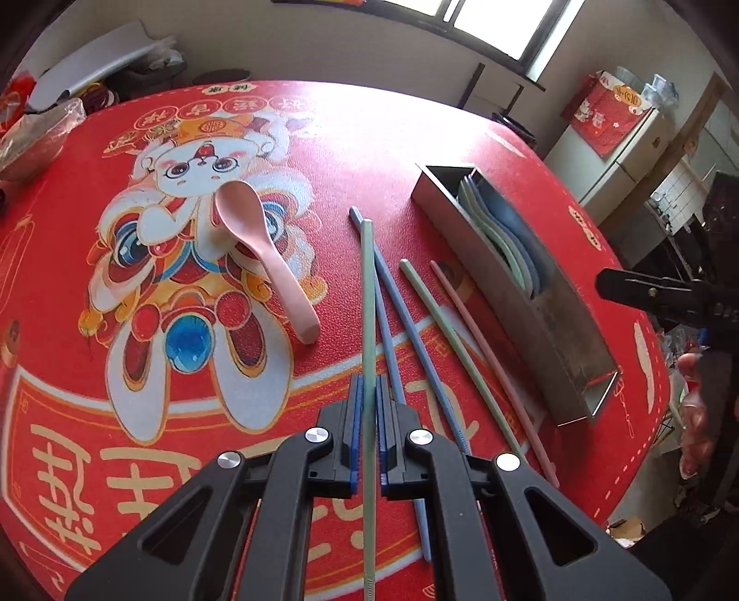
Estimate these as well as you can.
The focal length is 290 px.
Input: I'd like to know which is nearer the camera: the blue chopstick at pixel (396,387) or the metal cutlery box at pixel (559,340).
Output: the blue chopstick
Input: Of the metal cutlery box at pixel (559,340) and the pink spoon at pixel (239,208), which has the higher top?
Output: the metal cutlery box
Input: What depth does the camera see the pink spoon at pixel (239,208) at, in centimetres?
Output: 19.5 centimetres
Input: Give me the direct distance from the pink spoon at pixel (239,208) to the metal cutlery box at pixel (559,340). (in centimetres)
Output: 31.8 centimetres
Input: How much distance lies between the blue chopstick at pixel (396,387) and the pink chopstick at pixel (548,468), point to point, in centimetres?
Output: 14.6 centimetres
